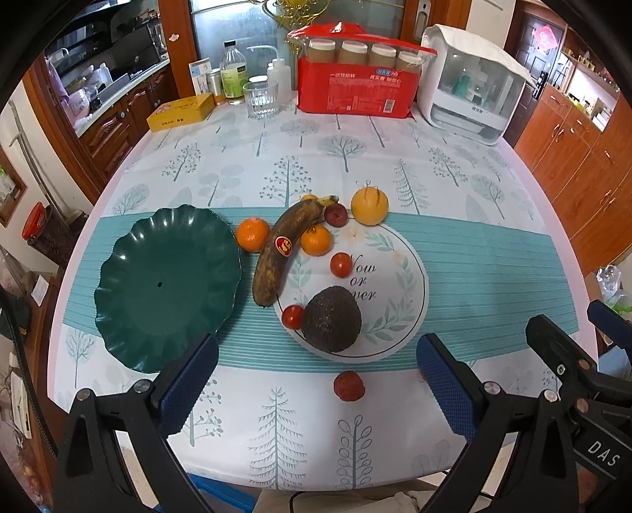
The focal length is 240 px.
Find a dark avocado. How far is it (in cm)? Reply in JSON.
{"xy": [331, 324], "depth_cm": 22.0}
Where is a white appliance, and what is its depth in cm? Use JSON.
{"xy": [469, 92], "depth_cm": 39.0}
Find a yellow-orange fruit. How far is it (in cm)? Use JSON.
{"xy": [369, 205], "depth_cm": 30.4}
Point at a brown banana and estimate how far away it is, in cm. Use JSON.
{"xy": [283, 252], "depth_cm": 28.0}
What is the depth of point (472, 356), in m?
0.252
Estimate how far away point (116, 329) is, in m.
0.238
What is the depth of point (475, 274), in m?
0.309
